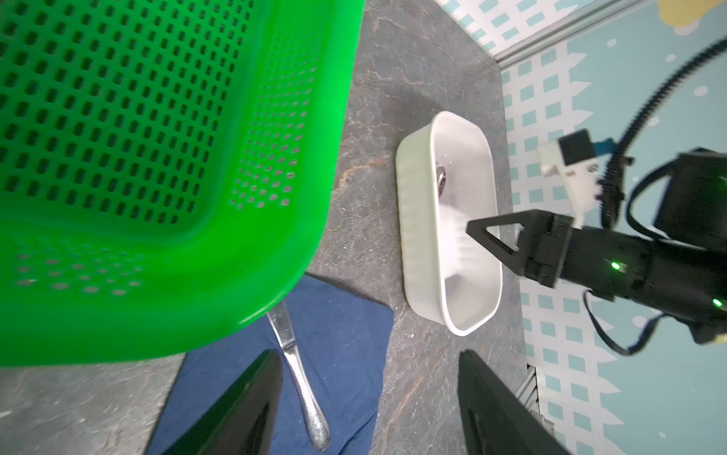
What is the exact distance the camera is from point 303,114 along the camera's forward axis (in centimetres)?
15.1

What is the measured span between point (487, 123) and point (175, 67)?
548mm

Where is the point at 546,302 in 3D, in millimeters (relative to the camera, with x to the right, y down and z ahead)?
(431, 187, 612)

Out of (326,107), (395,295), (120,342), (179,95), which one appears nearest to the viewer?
(120,342)

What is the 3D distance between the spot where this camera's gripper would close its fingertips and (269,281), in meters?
0.055

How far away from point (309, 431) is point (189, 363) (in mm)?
118

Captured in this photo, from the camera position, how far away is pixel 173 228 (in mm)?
166

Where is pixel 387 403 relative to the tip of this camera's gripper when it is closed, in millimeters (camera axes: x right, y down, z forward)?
(23, 145, 196)

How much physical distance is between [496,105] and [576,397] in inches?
25.53

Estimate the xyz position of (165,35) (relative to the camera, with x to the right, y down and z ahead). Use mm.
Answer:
(-135, -115, 169)

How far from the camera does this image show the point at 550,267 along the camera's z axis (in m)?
0.238

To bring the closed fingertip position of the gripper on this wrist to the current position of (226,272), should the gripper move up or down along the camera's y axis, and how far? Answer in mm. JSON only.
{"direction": "up", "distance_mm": 27}

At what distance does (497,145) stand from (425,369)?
471 millimetres

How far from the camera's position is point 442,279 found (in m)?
0.265

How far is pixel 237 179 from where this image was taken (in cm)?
17.7

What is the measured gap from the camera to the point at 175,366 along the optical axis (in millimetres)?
166

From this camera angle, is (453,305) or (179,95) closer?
(179,95)

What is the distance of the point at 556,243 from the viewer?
236mm

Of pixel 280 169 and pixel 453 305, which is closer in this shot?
pixel 280 169

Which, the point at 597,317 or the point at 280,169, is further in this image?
the point at 597,317

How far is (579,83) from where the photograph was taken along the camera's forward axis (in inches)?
21.85

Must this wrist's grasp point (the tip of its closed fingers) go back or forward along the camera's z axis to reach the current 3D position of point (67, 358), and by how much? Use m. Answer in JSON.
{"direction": "back", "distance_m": 0.020}

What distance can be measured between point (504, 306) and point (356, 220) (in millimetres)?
435

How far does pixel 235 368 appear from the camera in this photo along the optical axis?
0.612ft

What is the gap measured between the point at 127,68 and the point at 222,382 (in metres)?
0.201

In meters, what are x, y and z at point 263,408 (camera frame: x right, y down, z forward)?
(-0.034, 0.057, 0.082)

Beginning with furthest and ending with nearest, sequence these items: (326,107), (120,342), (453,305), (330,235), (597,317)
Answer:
1. (597,317)
2. (453,305)
3. (330,235)
4. (326,107)
5. (120,342)
